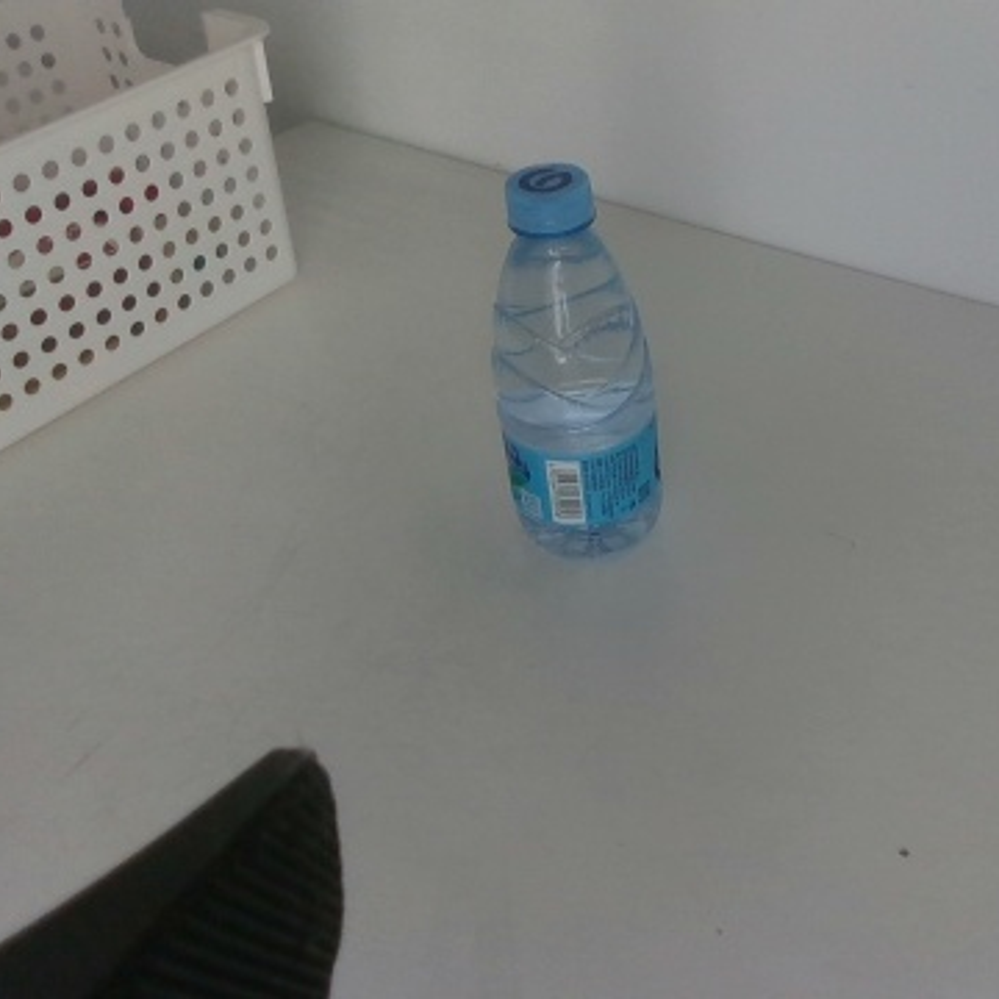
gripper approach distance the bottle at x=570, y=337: 36.7 cm
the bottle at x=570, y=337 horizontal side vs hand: Left
